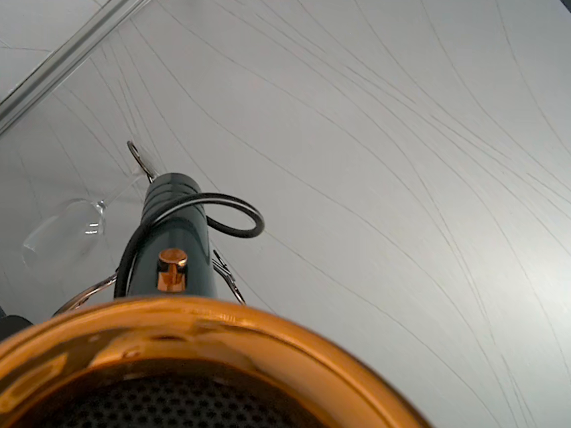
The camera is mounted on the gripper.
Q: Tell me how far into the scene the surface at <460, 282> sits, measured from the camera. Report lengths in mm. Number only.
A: 817
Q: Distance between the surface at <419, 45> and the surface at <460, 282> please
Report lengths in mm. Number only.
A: 355
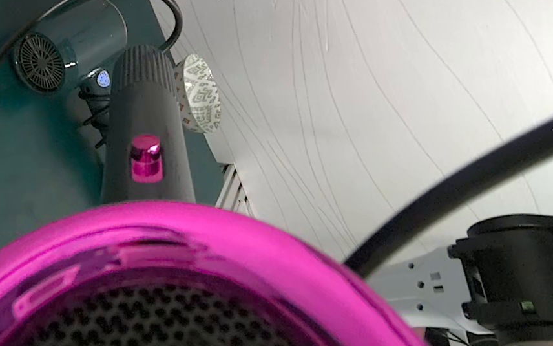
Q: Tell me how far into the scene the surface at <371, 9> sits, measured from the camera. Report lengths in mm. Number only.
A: 683
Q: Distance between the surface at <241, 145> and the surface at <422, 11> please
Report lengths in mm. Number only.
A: 354
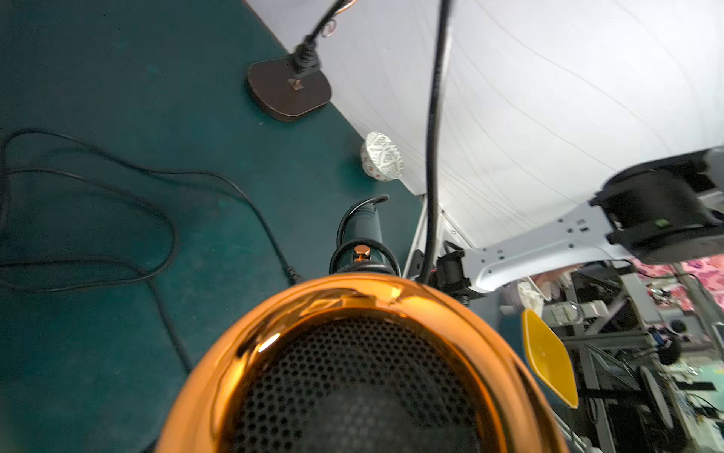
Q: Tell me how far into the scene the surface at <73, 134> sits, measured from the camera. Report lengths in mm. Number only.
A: 288
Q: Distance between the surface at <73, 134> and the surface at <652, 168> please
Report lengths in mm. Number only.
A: 666
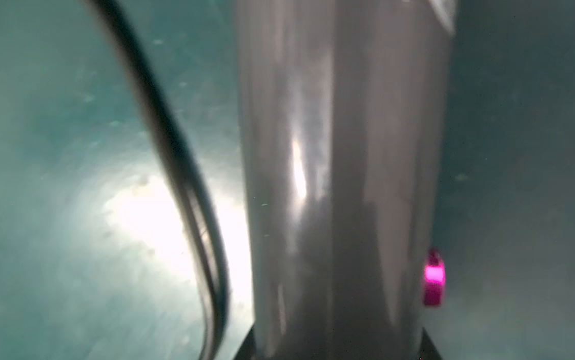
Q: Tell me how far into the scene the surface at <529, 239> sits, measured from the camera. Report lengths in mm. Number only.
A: 96
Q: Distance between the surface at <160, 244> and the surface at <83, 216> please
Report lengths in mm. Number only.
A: 28
